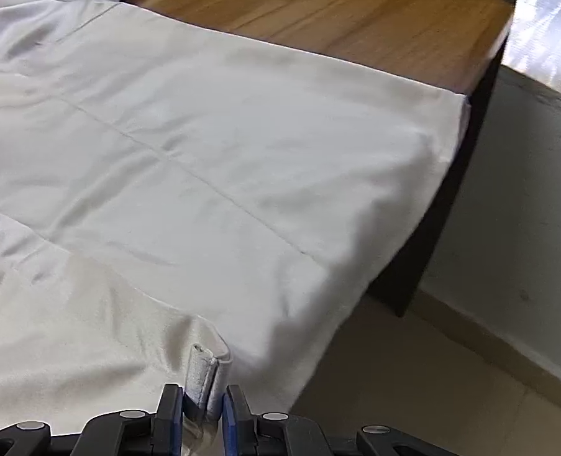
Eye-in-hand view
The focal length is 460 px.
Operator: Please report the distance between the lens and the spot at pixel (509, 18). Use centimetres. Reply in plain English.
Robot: That's 43.3cm.
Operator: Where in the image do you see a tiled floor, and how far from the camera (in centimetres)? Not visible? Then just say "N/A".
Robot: (540, 440), 84.6cm
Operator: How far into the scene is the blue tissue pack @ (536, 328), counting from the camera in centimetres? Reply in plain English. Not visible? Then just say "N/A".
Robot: N/A
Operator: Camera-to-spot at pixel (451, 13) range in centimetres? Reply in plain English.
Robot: I'd say 42.3cm.
